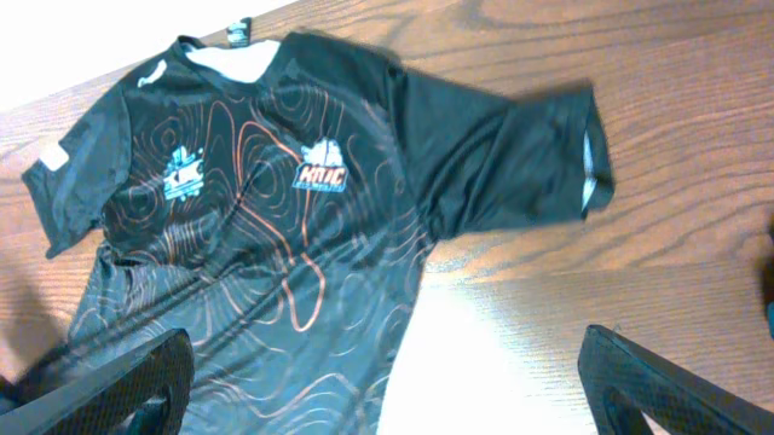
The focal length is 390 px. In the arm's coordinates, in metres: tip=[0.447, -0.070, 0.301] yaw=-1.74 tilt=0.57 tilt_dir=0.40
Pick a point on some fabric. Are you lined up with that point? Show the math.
Fabric: pixel (275, 191)
Where the gripper would land: (486, 264)
Error right in the picture ~ -0.246 m
Error up in the picture ~ 0.080 m
Picture right, in the arm's axes = (cos(yaw), sin(yaw)) = (cos(-1.74), sin(-1.74)) = (-0.168, -0.986)
Picture up, in the arm's axes = (-sin(yaw), cos(yaw)) = (0.986, -0.168)
Move = error right * picture right + error up * picture up = -0.246 * (-0.168, -0.986) + 0.080 * (0.986, -0.168) = (0.120, 0.229) m
New position = tip + move = (0.447, -0.070) + (0.120, 0.229) = (0.567, 0.159) m
Distance to move = sqrt(0.120**2 + 0.229**2) = 0.259 m
Lined up (within 0.02 m)? 0.259 >= 0.02, so no
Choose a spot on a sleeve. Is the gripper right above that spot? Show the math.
Sleeve: pixel (506, 162)
Where the gripper would land: (486, 264)
Error right in the picture ~ 0.020 m
Error up in the picture ~ 0.099 m
Picture right, in the arm's axes = (cos(yaw), sin(yaw)) = (cos(-1.74), sin(-1.74)) = (-0.168, -0.986)
Picture up, in the arm's axes = (-sin(yaw), cos(yaw)) = (0.986, -0.168)
Move = error right * picture right + error up * picture up = 0.020 * (-0.168, -0.986) + 0.099 * (0.986, -0.168) = (0.094, -0.036) m
New position = tip + move = (0.447, -0.070) + (0.094, -0.036) = (0.541, -0.106) m
Distance to move = sqrt(0.094**2 + (-0.036)**2) = 0.101 m
Lined up (within 0.02 m)? 0.101 >= 0.02, so no
